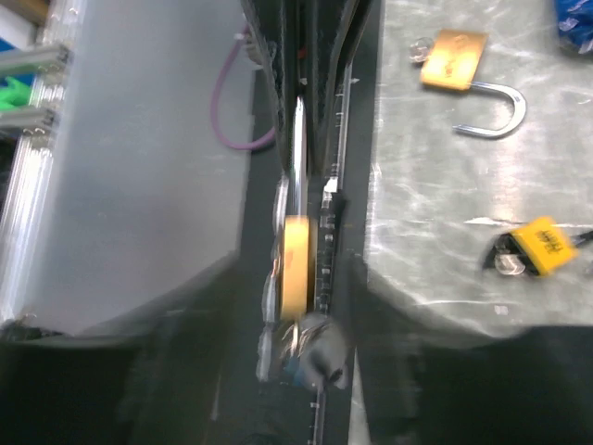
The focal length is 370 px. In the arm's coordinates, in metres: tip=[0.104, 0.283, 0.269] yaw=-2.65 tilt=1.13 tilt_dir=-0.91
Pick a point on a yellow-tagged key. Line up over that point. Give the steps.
Yellow-tagged key: at (543, 245)
Where the gripper would land: (383, 290)
Gap right in the image ≈ 0.146 m
Gap up in the image ≈ 0.036 m
Image right, in the arm's axes = (cos(yaw), sin(yaw)) = (cos(-2.65), sin(-2.65)) = (-0.882, -0.472)
Image up, in the arm's axes = (-sin(yaw), cos(yaw)) = (0.472, -0.882)
Move = gap right × image right + gap up × image up = 0.146 × (-0.882, -0.472) + 0.036 × (0.472, -0.882) = (-0.112, -0.101) m
New position = tip + move = (0.104, 0.283) + (-0.112, -0.101) = (-0.008, 0.182) m
Length of the move = √((-0.112)² + (-0.101)²) = 0.151 m
Lined up already (within 0.02 m)? 0.151 ≥ 0.02, so no
